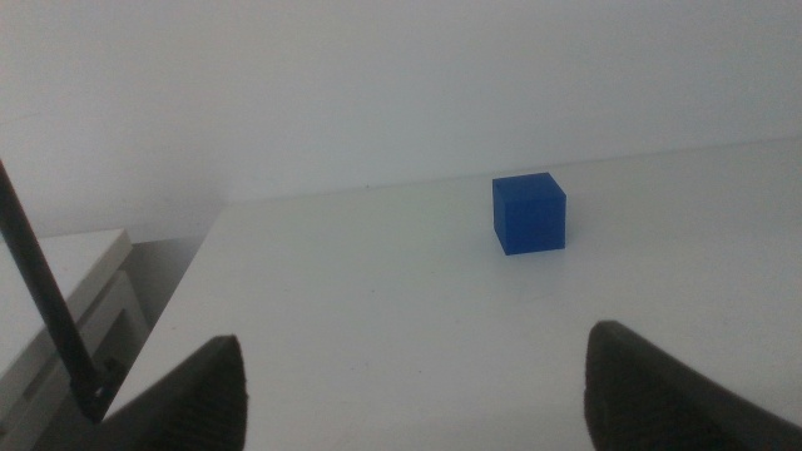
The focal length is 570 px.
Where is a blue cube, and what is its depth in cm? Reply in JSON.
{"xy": [528, 194], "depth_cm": 47.2}
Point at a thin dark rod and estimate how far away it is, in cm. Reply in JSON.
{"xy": [18, 232], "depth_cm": 42.3}
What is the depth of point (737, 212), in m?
0.509
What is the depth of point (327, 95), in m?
0.609
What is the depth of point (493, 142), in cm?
63.6
